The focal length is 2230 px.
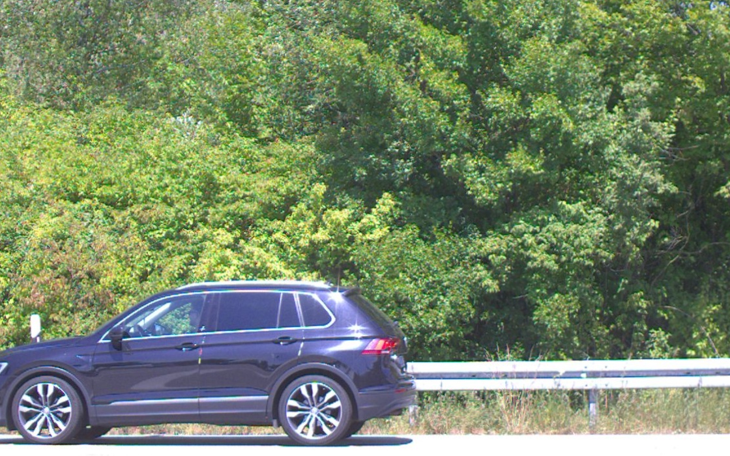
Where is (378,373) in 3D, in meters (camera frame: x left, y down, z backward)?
(-0.13, 1.43, -22.03)

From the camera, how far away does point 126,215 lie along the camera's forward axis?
30.1 metres

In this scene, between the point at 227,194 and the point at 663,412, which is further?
the point at 227,194

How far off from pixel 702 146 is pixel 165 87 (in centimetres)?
1232

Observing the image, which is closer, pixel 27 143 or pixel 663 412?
pixel 663 412

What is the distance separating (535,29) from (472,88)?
106cm

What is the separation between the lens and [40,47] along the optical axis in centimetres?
4013

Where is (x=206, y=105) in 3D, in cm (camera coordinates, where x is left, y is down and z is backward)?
(265, -203, -3720)

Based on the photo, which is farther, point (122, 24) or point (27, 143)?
point (122, 24)

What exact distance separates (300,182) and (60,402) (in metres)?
6.31

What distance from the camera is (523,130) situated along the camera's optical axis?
26858mm

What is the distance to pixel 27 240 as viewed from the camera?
2949 cm

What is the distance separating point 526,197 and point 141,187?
18.2ft

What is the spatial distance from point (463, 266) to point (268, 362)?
5248mm

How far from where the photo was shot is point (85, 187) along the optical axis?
31.3 meters

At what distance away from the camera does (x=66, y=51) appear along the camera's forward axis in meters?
38.4

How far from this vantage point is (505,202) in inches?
1049

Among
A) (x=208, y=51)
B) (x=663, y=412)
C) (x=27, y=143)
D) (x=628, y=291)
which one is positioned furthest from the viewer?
(x=208, y=51)

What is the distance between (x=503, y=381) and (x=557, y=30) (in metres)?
4.91

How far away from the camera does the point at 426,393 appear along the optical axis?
71.5 feet

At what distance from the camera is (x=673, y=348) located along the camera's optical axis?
27906 mm

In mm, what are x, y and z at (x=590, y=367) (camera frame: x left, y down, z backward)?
(-2463, 1516, -24596)

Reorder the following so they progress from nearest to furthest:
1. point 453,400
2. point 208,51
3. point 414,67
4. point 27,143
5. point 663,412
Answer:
point 453,400 < point 663,412 < point 414,67 < point 27,143 < point 208,51
